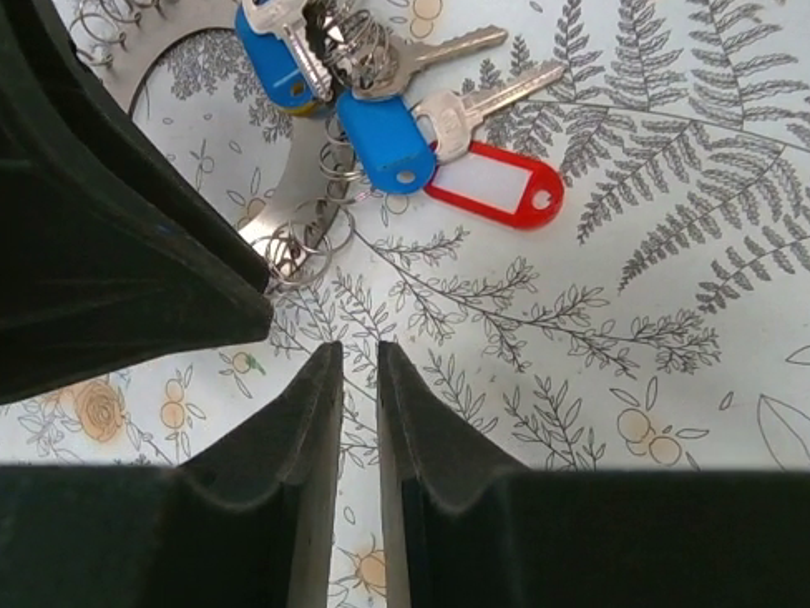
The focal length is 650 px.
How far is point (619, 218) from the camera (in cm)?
19.1
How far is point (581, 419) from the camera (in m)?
0.195
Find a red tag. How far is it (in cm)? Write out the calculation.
Position in the image: (513, 190)
Opposite edges: (443, 166), (561, 205)
Span in pixels = √((561 - 443)² + (205 - 166)²) = 124 px
Real span ≈ 4.0 cm
Distance from the camera = focal length · real span / span in pixels = 650 · 4.0 / 124 = 21.0 cm
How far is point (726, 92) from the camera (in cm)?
17.9
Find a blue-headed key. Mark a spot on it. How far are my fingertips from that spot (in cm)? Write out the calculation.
Where the fingertips would meet: pixel (358, 357), depth ≈ 14.9 cm
Blue-headed key: pixel (399, 161), depth ≈ 20.6 cm
Forward = object depth - fingertip depth = 20.6 - 14.9 = 5.7 cm
Right of the fingertips ≈ 1.2 cm
Down from the fingertips ≈ -5.4 cm
Total distance = √(forward² + right² + down²) = √(5.7² + 1.2² + (-5.4)²) = 7.9 cm
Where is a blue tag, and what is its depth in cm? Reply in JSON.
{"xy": [273, 62], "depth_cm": 23.3}
